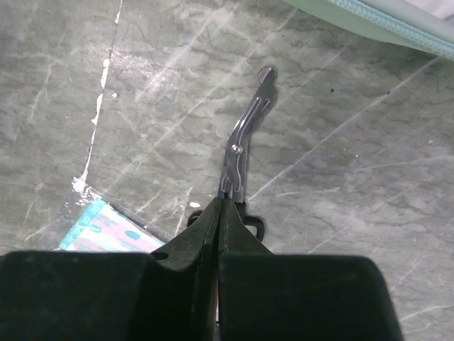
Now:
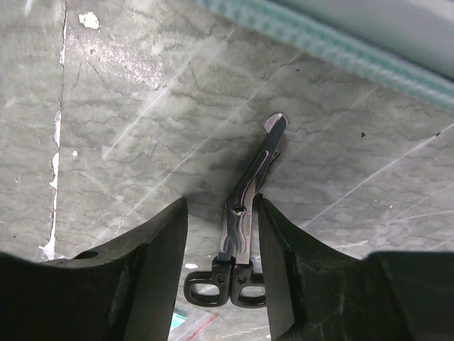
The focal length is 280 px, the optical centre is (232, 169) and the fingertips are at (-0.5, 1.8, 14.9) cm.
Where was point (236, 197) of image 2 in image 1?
[234, 137]
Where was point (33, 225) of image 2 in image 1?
[72, 158]
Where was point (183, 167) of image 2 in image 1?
[195, 110]
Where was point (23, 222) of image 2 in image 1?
[65, 155]
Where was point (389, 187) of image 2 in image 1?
[354, 138]
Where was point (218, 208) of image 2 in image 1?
[220, 149]
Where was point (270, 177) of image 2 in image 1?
[262, 124]
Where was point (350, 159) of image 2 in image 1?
[323, 110]
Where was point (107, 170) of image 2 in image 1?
[137, 110]
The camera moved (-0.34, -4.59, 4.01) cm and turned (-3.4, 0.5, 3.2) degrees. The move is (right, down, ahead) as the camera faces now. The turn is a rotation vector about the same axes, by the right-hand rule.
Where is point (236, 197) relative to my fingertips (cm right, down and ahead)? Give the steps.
Match in image 1: (234, 137)
Lens distortion: small
With the camera's turn undone = (234, 137) rotated by (3.4, -0.5, -3.2) degrees = (229, 120)
Shift in y = 120 - 197 = -77 px
Pixels from centre = 120 - 169 = -49 px
Depth = (focal length * move down - pixels from centre * move ahead) / shift = (280 * (-4.59) - (-49) * 4.01) / (-77) = (-1285.2 - (-196.49)) / (-77) = -1088.71 / (-77) = 14.1 cm
Right of the camera = (x - centre x) * depth / focal length = (236 - 232) * 14.1 / 280 = 0.2 cm
Down from the camera = (y - centre y) * depth / focal length = (197 - 169) * 14.1 / 280 = 1.4 cm
From the fingertips = (right, down, depth) - fingertips = (0.2, 1.4, 14.1) - (-0.5, 1.8, 14.9) = (0.7, -0.4, -0.8) cm
Would the fingertips close on that exact spot? yes
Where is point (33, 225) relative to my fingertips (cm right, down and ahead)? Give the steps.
Match in image 1: (72, 158)
Lens distortion: small
With the camera's turn undone = (72, 158) rotated by (3.4, -0.5, -3.2) degrees = (67, 150)
Shift in y = 150 - 225 = -75 px
Pixels from centre = 150 - 169 = -19 px
Depth = (focal length * move down - pixels from centre * move ahead) / shift = (280 * (-4.59) - (-19) * 4.01) / (-75) = (-1285.2 - (-76.19)) / (-75) = -1209.01 / (-75) = 16.1 cm
Right of the camera: about -11.6 cm
Down from the camera: about 3.3 cm
From the fingertips = (right, down, depth) - fingertips = (-11.6, 3.3, 16.1) - (-0.5, 1.8, 14.9) = (-11.1, 1.5, 1.2) cm
Would the fingertips close on that exact spot? no
